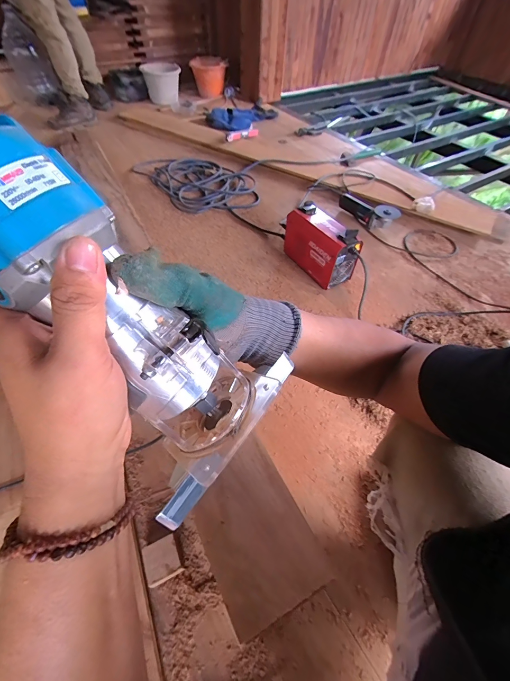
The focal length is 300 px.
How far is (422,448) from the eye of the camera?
1.094 ft

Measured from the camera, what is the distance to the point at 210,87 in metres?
1.961

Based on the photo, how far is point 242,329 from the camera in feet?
0.746

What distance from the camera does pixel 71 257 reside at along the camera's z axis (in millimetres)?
139

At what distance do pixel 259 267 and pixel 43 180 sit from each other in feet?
3.152

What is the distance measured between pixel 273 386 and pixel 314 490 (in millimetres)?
525

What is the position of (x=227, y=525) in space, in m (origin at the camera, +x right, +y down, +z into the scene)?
(-0.048, 0.323, 0.516)

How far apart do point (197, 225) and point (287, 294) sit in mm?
505

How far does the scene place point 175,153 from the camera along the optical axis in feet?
5.160

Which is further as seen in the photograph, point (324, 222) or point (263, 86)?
point (263, 86)

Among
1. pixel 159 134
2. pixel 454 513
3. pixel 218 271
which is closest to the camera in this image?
pixel 454 513

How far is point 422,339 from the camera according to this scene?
88.3cm

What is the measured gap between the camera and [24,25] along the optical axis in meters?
1.602

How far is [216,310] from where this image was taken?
0.203 meters

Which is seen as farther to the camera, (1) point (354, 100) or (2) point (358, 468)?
(1) point (354, 100)

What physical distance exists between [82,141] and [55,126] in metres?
0.499

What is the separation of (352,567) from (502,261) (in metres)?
1.176

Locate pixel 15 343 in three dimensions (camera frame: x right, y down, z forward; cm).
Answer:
(-11.9, 0.2, 14.7)

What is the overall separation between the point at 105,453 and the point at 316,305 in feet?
2.891

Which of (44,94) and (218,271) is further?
(44,94)

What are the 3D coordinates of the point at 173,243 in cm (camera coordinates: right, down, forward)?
(-31.9, -37.8, 115.4)

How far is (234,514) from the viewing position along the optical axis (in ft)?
1.733

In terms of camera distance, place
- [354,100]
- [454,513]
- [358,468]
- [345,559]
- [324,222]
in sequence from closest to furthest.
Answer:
[454,513] < [345,559] < [358,468] < [324,222] < [354,100]
